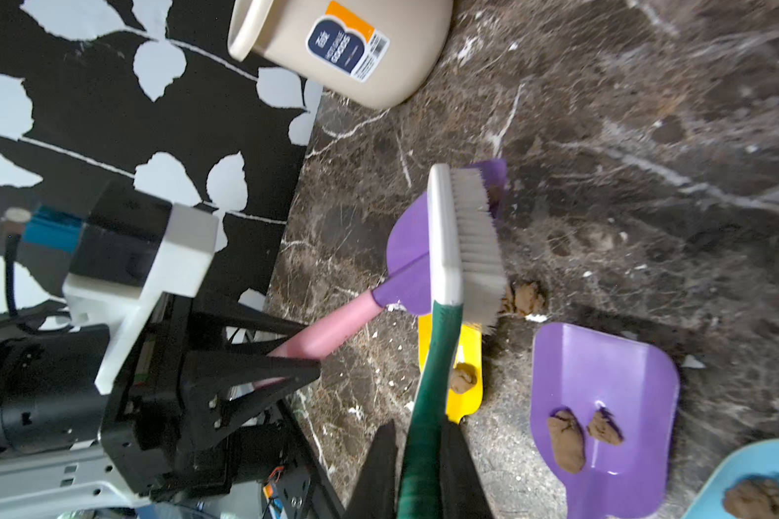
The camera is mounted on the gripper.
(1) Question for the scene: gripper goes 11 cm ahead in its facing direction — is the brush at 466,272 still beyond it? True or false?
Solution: False.
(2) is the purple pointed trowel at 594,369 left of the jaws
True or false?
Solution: False.
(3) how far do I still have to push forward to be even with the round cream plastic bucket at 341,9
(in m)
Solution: About 0.283 m.
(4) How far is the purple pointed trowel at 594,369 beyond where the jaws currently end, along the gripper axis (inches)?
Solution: Approx. 2.9 in.
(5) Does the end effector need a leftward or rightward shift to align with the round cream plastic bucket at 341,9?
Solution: Hmm, left.
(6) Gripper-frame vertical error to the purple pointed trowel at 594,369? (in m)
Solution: It's 0.049 m down in the gripper's frame.
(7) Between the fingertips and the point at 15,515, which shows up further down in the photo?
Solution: In the photo, the point at 15,515 appears further down.
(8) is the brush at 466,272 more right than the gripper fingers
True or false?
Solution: True.
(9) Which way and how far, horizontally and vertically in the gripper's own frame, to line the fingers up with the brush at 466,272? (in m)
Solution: Go 0.018 m right and 0.025 m up.
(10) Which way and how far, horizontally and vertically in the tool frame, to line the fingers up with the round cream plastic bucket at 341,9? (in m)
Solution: Move 0.066 m left and 0.132 m up.
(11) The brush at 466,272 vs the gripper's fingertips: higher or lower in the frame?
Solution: The brush at 466,272 is higher in the frame.
